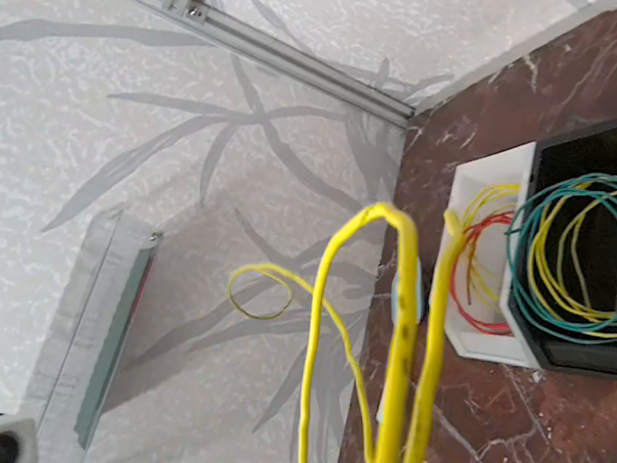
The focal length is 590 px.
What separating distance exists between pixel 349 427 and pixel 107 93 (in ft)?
1.80

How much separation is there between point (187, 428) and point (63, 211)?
1.044 feet

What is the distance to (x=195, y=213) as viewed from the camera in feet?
2.87

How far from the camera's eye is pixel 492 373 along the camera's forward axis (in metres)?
0.58

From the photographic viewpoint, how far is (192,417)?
33.38 inches

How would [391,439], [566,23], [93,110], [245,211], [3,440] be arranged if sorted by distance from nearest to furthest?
[391,439], [3,440], [566,23], [93,110], [245,211]

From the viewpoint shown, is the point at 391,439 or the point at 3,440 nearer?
the point at 391,439

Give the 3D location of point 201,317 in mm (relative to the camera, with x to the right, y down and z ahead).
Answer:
(-145, 113, 865)

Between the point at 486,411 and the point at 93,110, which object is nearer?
the point at 486,411

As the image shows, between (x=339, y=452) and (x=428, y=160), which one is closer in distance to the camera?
(x=428, y=160)

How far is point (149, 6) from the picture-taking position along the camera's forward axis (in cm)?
87.8

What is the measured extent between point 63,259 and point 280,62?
0.41 m

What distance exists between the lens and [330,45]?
890 millimetres

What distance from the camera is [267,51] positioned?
3.003ft

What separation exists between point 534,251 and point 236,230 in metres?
0.52

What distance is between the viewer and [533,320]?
17.83 inches

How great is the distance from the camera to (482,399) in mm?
590

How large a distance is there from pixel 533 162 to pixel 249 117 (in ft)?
1.71

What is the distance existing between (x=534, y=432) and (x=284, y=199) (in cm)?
52.4

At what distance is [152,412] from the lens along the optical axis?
831mm

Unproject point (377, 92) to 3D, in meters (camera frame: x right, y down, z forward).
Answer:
(0.118, -0.216, 0.966)

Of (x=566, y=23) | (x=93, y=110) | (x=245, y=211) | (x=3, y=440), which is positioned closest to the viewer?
(x=3, y=440)

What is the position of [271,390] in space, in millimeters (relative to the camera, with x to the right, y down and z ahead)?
(-48, 219, 888)
